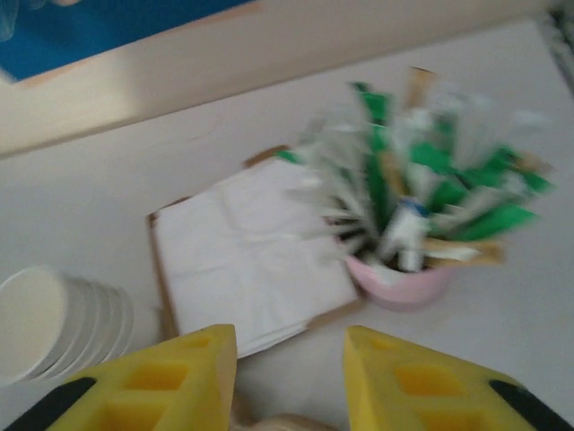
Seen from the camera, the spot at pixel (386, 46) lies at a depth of 529mm.
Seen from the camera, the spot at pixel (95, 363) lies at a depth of 306mm.
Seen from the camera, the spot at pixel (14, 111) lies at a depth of 604mm.
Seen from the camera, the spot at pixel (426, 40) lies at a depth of 520mm.
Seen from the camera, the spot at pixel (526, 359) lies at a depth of 328mm.
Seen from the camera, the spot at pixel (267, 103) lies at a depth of 545mm.
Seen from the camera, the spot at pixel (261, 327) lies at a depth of 373mm.
